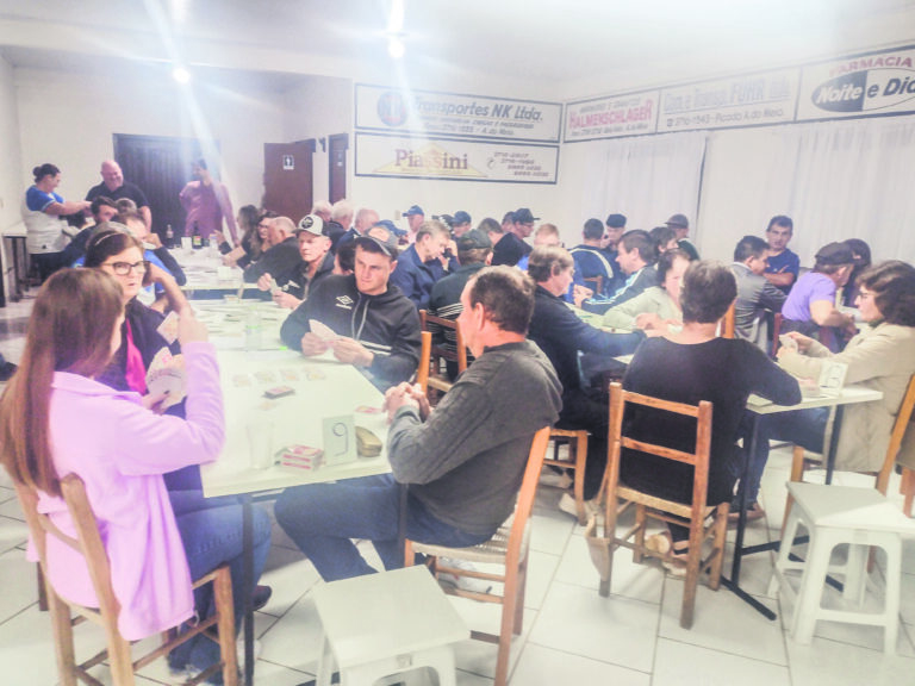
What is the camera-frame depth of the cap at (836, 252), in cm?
440.0
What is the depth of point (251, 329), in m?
3.324
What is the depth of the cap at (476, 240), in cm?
400.1
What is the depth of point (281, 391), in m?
2.587
